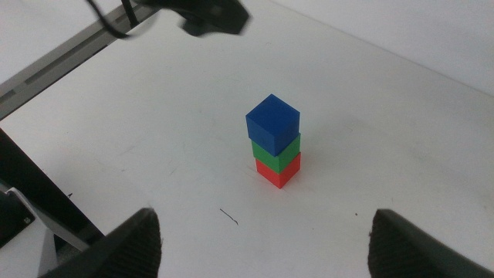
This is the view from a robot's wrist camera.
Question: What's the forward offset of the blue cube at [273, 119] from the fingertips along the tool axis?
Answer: 32.1 cm

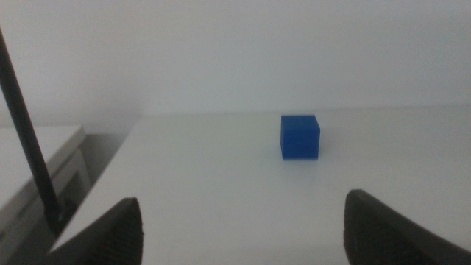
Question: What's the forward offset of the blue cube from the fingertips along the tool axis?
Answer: 34.2 cm

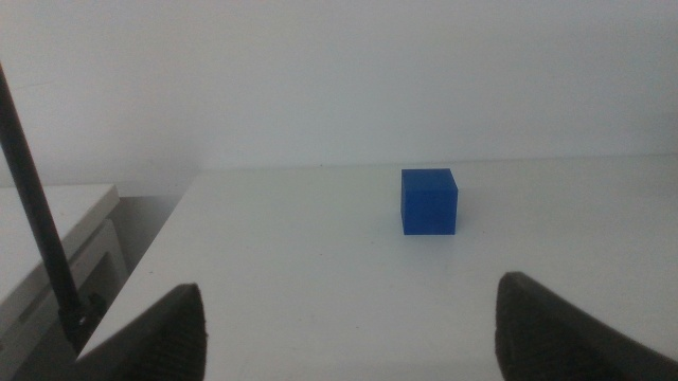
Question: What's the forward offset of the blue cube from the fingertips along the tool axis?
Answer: 32.6 cm

